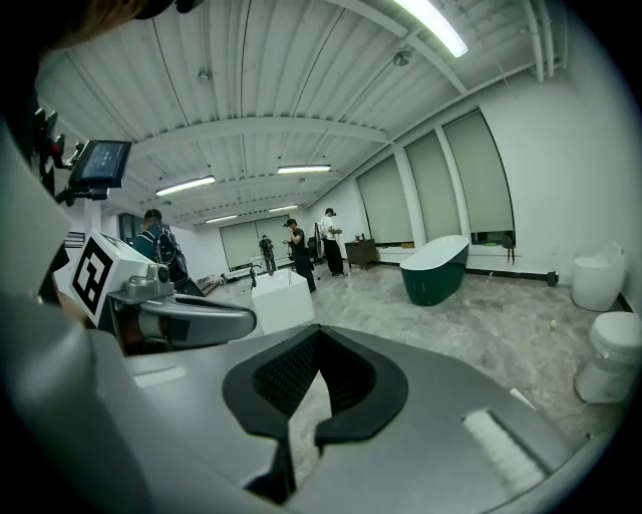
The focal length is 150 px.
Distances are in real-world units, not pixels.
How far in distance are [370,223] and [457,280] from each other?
2854 millimetres

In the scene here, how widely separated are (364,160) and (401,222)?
5.658ft

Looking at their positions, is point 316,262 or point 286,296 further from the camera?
point 316,262

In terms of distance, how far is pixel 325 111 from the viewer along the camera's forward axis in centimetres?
176.7

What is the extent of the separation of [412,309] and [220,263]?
6238 mm

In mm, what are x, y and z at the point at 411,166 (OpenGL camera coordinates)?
(1856, 1736, -2565)

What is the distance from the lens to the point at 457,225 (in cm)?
206.8

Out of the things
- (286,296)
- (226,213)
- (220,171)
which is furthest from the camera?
(226,213)

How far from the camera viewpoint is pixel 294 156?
9.367ft

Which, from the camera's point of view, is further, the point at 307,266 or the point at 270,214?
the point at 270,214

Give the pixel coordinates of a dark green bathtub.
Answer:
(437, 266)

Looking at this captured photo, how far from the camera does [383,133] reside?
7.888 ft

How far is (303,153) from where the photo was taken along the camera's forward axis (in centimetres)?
282.7

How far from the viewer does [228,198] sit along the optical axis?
4091 mm

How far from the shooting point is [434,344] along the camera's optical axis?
98.6 cm

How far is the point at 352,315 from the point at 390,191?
2905 mm

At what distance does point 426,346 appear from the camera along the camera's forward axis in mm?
1003

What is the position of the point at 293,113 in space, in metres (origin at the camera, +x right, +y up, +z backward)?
(-0.384, 1.953, -1.692)
